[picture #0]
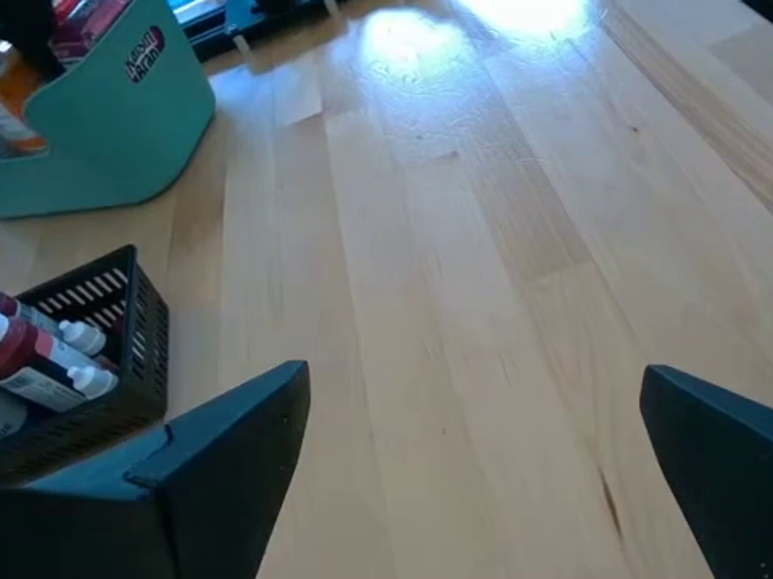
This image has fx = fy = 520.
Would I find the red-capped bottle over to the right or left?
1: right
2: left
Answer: 2
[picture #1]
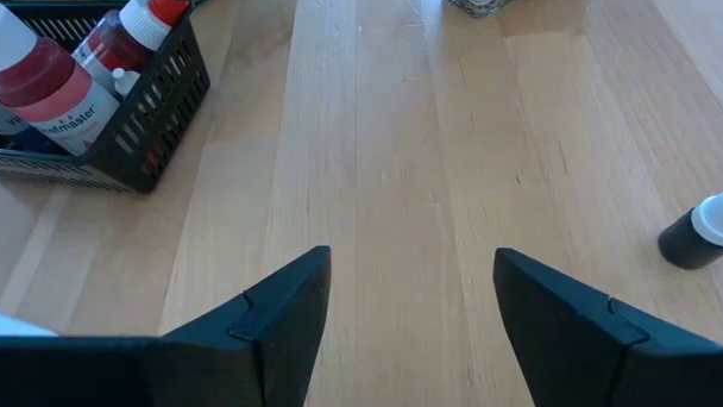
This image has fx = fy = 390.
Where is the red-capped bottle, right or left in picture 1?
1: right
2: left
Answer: 2
